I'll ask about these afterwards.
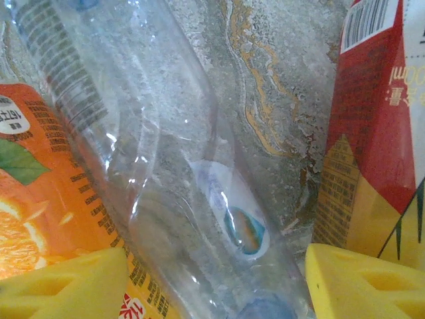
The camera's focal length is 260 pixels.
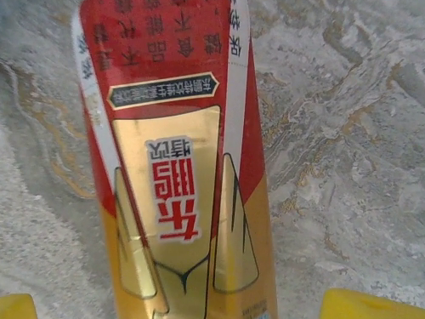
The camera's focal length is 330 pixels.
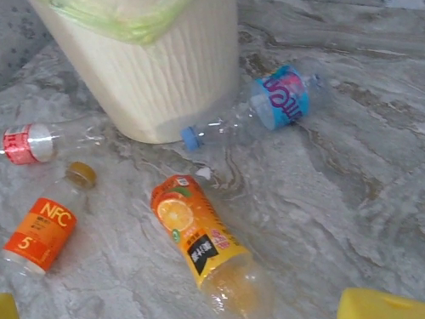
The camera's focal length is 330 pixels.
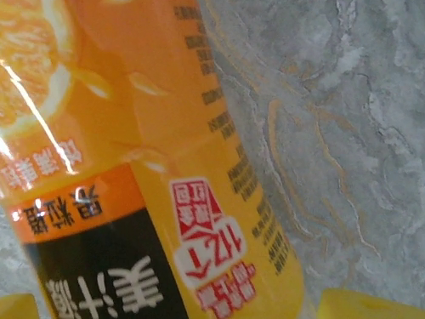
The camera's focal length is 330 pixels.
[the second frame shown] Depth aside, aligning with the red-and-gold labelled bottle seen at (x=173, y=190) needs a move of 0.1cm to the left and 2.3cm up.
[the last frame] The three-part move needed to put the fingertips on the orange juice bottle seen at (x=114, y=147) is 1.1cm to the left, 5.5cm up and 2.0cm back.
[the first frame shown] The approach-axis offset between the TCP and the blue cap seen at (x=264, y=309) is 2.9cm.
